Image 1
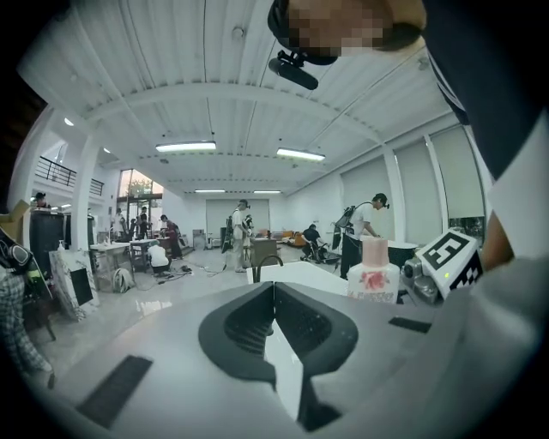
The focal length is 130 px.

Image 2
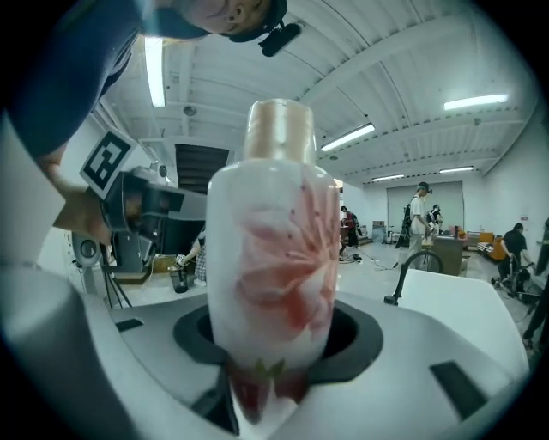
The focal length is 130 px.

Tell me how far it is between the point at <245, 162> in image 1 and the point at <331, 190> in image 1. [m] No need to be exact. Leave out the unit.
3.0
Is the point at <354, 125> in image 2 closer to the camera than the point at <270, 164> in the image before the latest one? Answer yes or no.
yes
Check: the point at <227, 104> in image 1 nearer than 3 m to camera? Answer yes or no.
yes
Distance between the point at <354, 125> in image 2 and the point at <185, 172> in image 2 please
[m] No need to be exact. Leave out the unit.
4.2
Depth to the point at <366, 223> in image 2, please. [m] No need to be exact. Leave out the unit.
5.6
